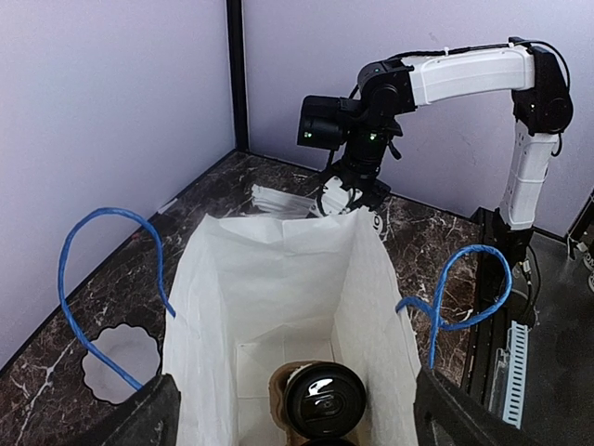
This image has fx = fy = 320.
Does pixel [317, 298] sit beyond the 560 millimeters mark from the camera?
No.
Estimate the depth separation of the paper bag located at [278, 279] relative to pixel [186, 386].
Approximately 154 millimeters.
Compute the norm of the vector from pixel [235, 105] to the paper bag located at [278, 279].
Approximately 698 millimeters.
